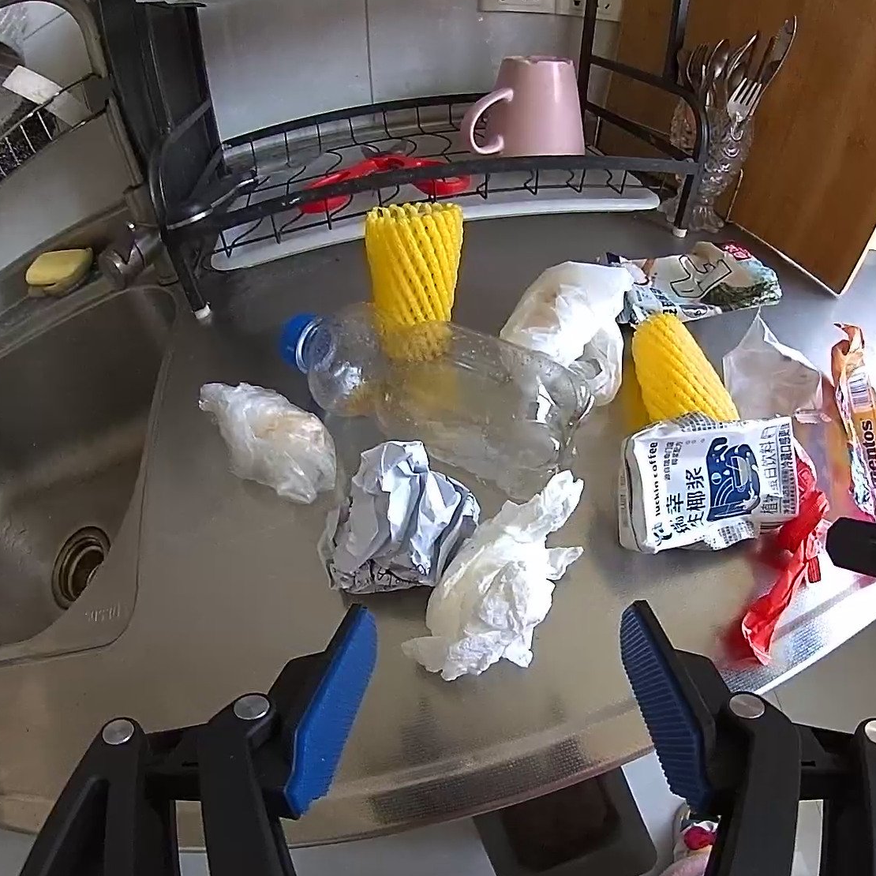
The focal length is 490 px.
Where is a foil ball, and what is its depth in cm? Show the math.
Location: (395, 525)
Edge pixels: (347, 500), (456, 555)
Apparent size = sqrt((456 - 347)^2 + (555 - 500)^2) = 122 px
Actual size ≈ 4.4 cm
Depth = focal length * actual size / apparent size = 490 * 4.4 / 122 = 17.7 cm
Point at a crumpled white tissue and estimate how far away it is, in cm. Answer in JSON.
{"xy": [502, 589], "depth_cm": 14.8}
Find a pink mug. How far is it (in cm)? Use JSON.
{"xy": [533, 107], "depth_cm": 31.2}
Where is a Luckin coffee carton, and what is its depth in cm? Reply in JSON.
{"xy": [711, 482], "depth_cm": 19.2}
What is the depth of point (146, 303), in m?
0.371
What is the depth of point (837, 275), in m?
0.334
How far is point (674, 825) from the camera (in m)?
0.759
